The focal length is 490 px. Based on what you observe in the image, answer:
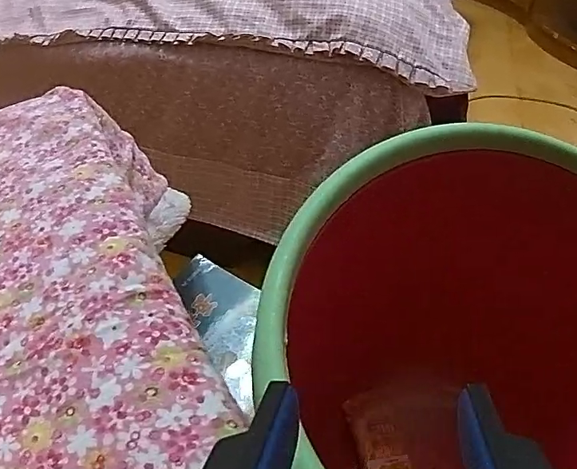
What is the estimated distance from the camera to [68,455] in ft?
0.478

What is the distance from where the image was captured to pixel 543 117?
5.071 ft

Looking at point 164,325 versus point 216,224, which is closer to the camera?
point 164,325

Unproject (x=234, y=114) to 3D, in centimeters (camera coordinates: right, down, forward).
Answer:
(-8.1, -17.0, 68.8)

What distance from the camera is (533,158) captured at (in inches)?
9.57

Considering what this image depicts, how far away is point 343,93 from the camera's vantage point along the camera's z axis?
63.3 cm

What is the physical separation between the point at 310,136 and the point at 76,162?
448 millimetres

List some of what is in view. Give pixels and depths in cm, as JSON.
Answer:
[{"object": "orange snack packet", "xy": [385, 445], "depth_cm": 35.5}, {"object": "silvery bag", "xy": [223, 317], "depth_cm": 46.4}, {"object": "pink flowered cloth", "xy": [31, 300], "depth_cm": 19.3}]

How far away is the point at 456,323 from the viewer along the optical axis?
334mm

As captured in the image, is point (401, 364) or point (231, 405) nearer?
point (231, 405)

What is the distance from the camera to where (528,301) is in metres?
0.299

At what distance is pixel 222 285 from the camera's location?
0.490 meters

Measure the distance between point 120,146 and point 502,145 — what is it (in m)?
0.283

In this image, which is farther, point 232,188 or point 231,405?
point 232,188

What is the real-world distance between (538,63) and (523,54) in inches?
3.25

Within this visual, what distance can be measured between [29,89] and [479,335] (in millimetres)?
807

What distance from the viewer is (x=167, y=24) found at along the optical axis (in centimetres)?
66.7

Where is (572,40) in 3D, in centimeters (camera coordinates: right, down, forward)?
(131.3, -97.4, 194.6)
